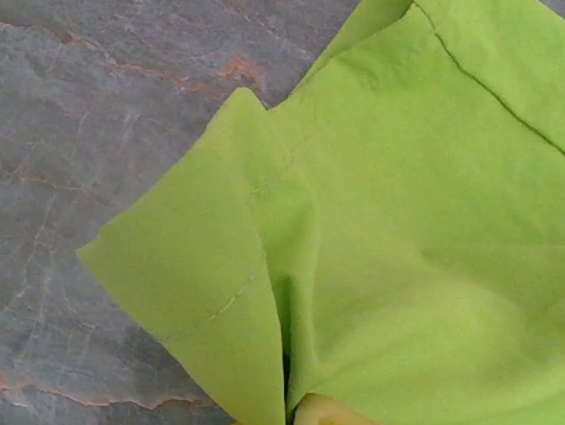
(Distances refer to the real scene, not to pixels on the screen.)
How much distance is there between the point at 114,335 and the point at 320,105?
0.389 feet

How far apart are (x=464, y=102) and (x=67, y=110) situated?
0.530 ft

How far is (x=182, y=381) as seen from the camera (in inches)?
7.74

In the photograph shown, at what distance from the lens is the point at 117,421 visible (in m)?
0.189

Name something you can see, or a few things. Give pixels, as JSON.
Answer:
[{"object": "leg hem", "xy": [235, 312]}]

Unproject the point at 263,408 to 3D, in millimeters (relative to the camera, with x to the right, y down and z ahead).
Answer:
(-3, 31, 86)

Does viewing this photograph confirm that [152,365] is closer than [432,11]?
Yes

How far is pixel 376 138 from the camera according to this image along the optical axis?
22.3 cm

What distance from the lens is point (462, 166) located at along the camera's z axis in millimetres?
227

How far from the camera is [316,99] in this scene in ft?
0.727

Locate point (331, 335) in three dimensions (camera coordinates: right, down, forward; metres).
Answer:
(0.016, 0.039, 0.174)

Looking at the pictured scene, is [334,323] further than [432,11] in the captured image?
No

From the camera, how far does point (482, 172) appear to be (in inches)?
8.98

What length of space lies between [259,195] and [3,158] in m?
0.098

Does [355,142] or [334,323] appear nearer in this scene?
[334,323]

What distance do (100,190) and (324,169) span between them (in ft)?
0.280

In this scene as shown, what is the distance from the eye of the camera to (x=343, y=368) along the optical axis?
0.171 metres

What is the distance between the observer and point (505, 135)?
0.234m
